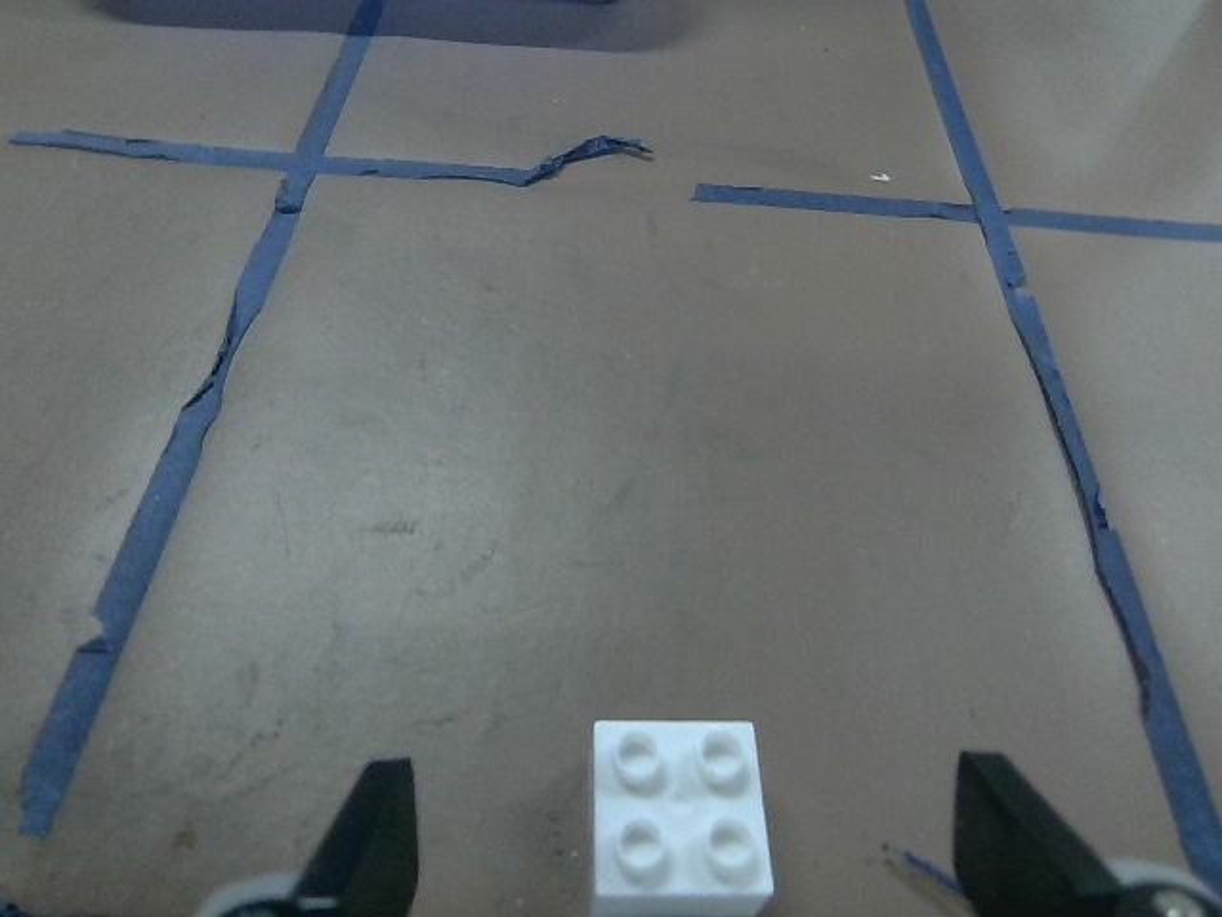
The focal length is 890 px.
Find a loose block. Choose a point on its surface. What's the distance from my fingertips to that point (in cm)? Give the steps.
Where the fingertips would meet: pixel (680, 780), depth ~ 16.0 cm
Loose block: pixel (684, 807), depth ~ 16.4 cm
Forward = object depth - fingertip depth = 16.4 - 16.0 = 0.4 cm
Right of the fingertips ~ 0.1 cm
Down from the fingertips ~ 0.6 cm
Total distance = sqrt(forward**2 + right**2 + down**2) = sqrt(0.4**2 + 0.1**2 + 0.6**2) = 0.7 cm
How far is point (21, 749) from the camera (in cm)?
18.2
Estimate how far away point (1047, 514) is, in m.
0.238
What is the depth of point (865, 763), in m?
0.193
